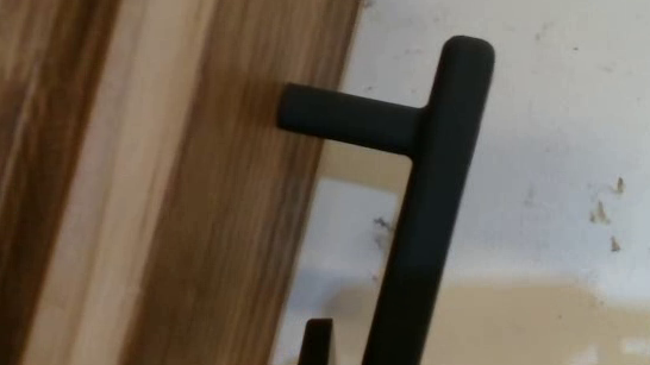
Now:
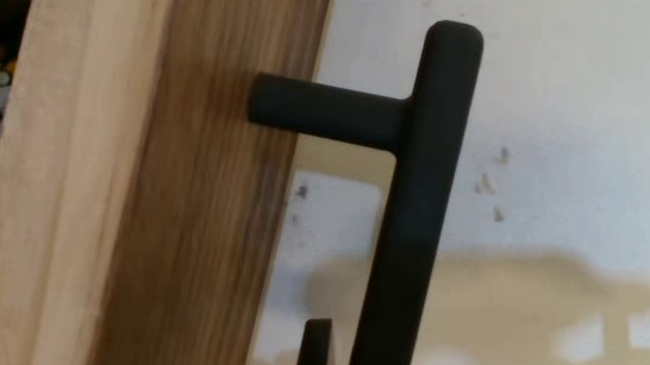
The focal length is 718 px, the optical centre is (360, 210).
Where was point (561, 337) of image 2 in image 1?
out of view
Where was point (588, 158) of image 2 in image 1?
out of view
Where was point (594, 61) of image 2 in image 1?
out of view
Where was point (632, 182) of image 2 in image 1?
out of view
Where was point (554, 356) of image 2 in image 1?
out of view
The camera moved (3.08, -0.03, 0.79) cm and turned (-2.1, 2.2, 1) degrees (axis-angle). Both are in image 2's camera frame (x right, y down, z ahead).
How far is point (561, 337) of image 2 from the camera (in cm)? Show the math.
In image 1: out of view, so can't triangulate
Estimated depth ≈ 23.6 cm
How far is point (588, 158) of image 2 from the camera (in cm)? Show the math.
In image 1: out of view, so can't triangulate
Estimated depth ≈ 23.8 cm
